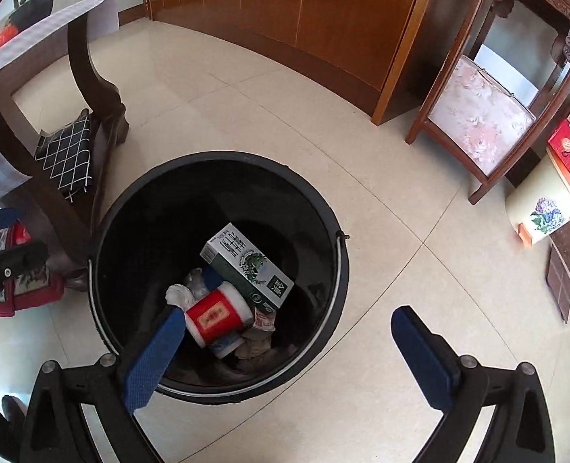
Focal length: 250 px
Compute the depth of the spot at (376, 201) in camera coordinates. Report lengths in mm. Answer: About 549 mm.
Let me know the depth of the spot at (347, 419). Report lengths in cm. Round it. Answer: About 33 cm.
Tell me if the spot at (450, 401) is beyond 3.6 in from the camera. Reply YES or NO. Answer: NO.
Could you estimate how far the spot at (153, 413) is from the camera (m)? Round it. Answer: About 0.30 m.
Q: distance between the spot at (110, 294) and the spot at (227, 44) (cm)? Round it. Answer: About 125 cm.
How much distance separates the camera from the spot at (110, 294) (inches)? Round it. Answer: About 8 in.
